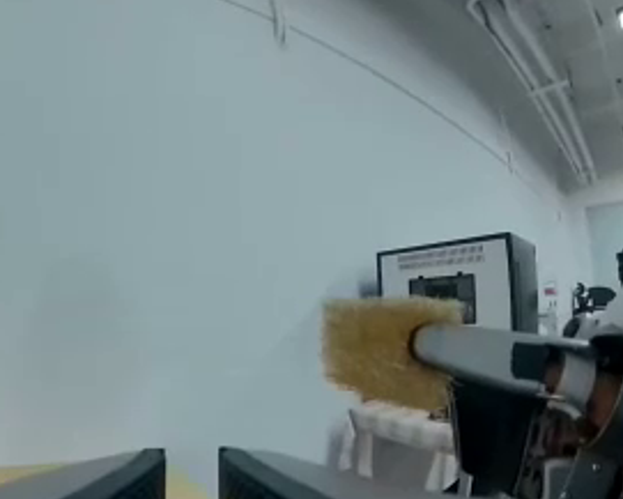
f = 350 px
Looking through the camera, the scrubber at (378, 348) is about 8.6 in away.
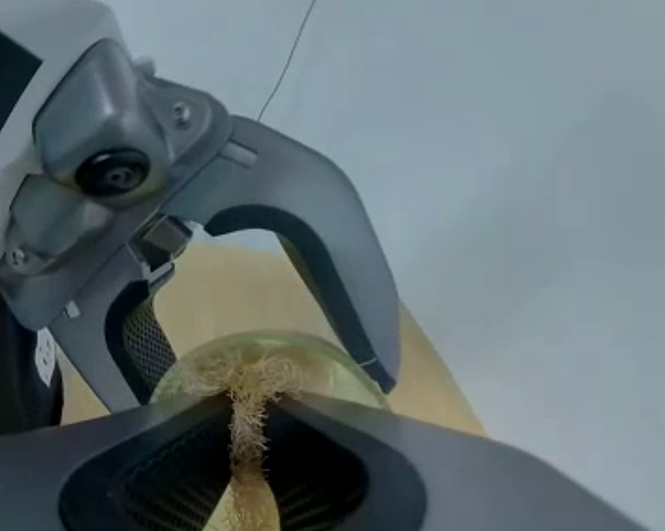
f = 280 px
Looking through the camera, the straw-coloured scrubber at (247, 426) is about 3.1 in away.
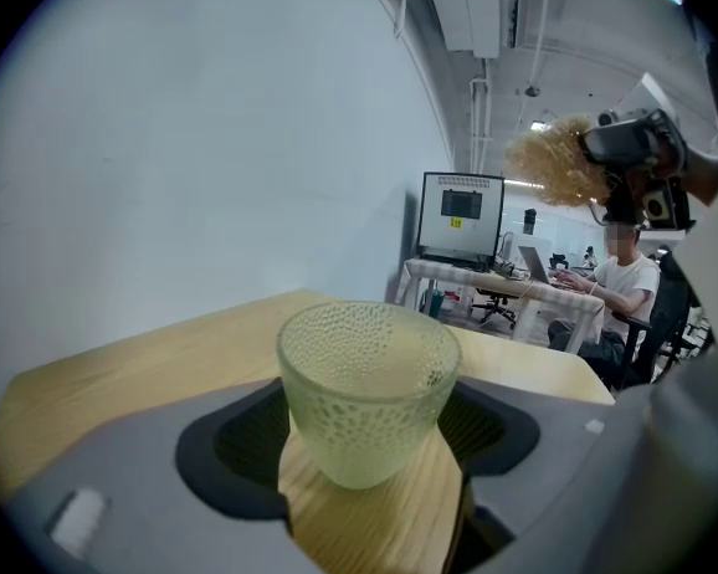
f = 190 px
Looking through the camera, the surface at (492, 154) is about 104.6 in away.
